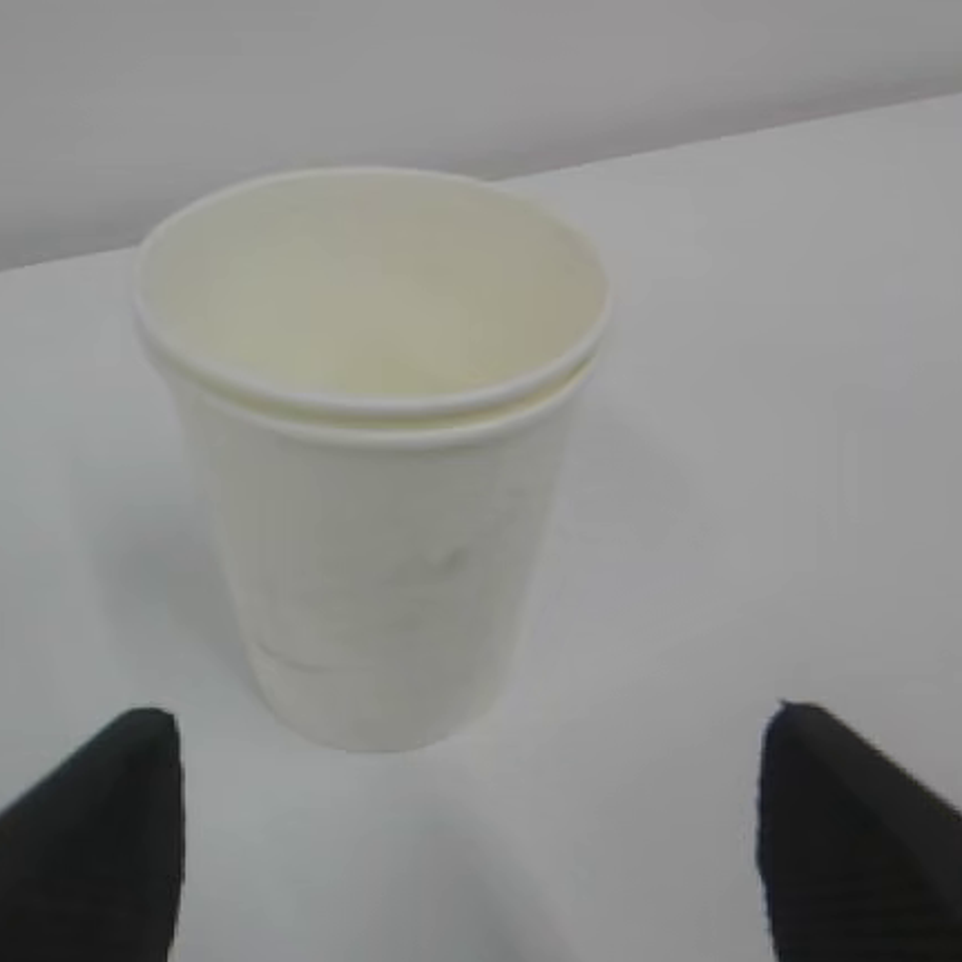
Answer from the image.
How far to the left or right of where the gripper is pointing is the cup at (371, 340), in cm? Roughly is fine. 2 cm to the left
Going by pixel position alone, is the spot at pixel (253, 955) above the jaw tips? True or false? false
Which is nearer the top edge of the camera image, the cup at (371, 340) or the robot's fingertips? the cup at (371, 340)
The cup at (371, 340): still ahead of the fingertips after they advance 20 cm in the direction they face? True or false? false
